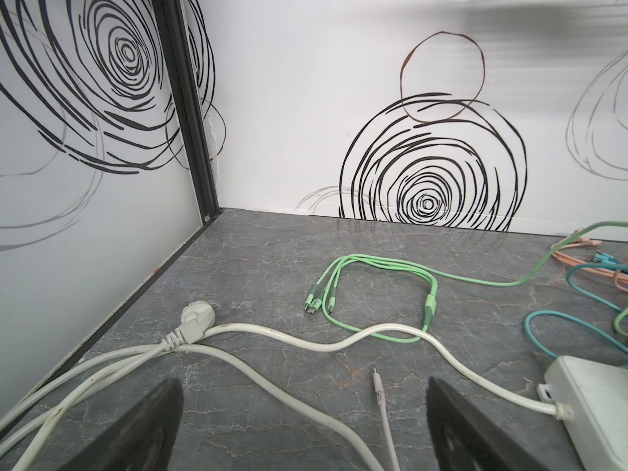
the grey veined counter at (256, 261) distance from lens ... 37.4 centimetres
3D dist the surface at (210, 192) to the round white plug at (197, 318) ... 33.2 centimetres
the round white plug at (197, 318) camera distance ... 24.8 centimetres
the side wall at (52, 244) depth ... 27.5 centimetres
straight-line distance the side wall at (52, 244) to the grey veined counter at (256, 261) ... 22.7 centimetres
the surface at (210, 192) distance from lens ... 52.5 centimetres
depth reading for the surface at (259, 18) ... 42.0 centimetres
